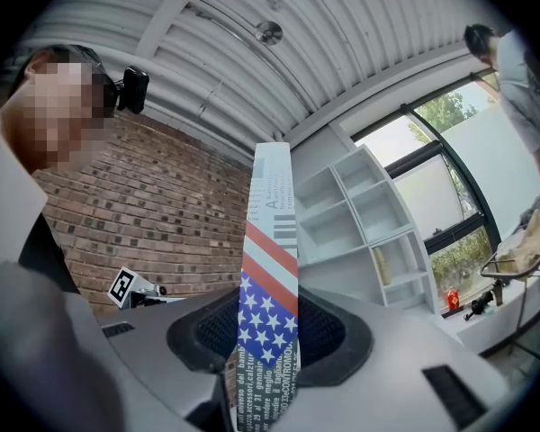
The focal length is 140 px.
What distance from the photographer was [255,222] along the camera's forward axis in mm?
111

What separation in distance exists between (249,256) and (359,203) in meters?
1.061

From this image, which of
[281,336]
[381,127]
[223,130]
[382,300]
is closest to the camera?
[281,336]

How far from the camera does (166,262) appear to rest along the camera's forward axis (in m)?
0.625

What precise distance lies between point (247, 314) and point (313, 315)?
4.7 cm

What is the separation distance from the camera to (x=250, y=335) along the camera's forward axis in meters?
0.077

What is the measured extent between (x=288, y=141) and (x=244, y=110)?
68.5cm

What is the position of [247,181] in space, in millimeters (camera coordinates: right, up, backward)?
(-256, 404, -1548)

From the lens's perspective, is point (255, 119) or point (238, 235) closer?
point (238, 235)

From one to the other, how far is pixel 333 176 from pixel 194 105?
136.4 cm

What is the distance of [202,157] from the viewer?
1164mm

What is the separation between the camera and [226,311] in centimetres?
7.7

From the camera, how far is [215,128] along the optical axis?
114.2 cm

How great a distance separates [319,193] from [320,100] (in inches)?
49.72

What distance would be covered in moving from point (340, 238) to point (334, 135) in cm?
121.7

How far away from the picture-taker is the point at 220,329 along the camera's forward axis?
68 mm

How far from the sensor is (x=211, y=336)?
2.30 inches

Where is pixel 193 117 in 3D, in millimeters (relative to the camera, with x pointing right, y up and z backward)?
(-690, 892, -977)

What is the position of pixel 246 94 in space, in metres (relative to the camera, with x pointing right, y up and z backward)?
(-0.256, 1.325, -1.182)

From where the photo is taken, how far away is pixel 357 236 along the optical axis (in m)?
0.945

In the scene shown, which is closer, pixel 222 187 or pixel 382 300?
pixel 382 300

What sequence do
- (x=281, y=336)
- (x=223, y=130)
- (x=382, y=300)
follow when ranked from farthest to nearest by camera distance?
(x=223, y=130) > (x=382, y=300) > (x=281, y=336)
